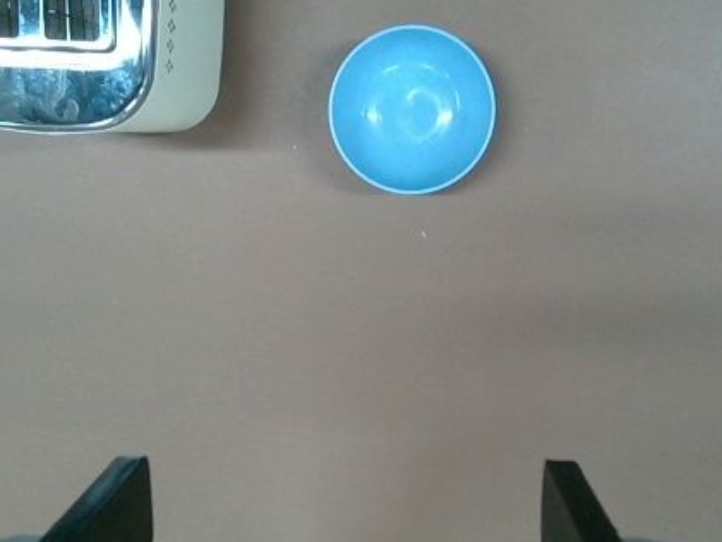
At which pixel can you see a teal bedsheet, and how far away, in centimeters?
no teal bedsheet in view
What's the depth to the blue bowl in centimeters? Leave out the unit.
57.0
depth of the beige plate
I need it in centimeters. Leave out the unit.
not in frame
